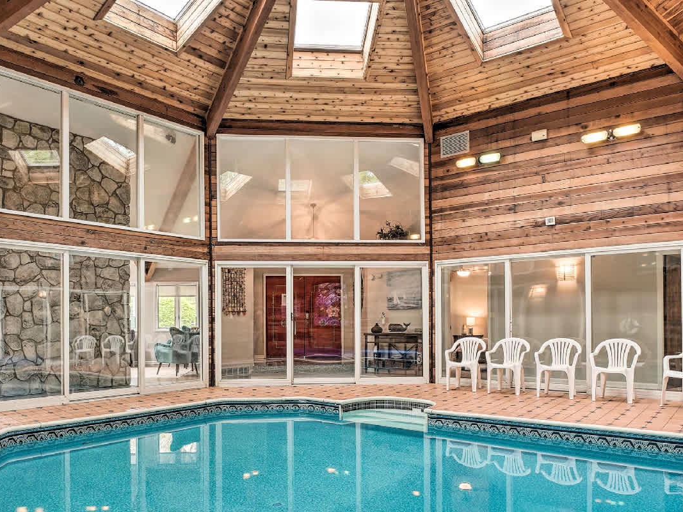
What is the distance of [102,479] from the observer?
5153 millimetres

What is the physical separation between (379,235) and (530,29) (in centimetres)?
341

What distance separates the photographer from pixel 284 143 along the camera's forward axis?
33.2 feet

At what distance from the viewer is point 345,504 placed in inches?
187

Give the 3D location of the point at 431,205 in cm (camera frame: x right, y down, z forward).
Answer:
(132, -75, 1039)

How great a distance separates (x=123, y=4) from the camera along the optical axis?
754 centimetres

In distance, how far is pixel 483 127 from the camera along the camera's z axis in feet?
32.9

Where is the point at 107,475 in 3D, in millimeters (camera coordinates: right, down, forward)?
(-1879, 1768, 5267)

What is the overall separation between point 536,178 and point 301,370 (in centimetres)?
420

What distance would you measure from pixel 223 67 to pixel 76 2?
7.97ft

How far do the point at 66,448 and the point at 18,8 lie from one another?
4.11 metres

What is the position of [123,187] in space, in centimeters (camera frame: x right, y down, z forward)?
(-287, -90, 863)

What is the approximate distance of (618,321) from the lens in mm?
9021

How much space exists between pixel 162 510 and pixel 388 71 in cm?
682

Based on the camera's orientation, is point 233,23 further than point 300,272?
No

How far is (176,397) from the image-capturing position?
8.43 metres

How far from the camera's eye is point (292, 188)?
10.1 m

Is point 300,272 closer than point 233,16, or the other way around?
point 233,16

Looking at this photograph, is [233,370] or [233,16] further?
[233,370]

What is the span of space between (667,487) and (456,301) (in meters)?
4.99

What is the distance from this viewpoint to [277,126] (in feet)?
32.9
